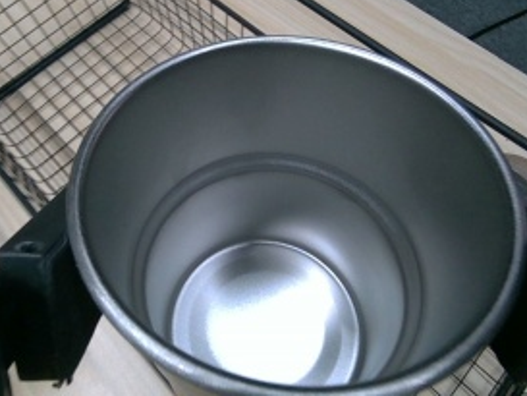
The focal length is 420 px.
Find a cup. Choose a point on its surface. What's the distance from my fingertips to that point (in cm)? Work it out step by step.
Where the fingertips would meet: at (268, 188), depth ≈ 11.2 cm
Cup: at (300, 223), depth ≈ 13.3 cm
Forward = object depth − fingertip depth = 13.3 − 11.2 = 2.1 cm
Right of the fingertips ≈ 1.2 cm
Down from the fingertips ≈ 1.2 cm
Total distance = √(forward² + right² + down²) = √(2.1² + 1.2² + 1.2²) = 2.7 cm
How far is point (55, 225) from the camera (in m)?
0.07
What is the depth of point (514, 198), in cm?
7.1
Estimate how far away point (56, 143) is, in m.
0.29
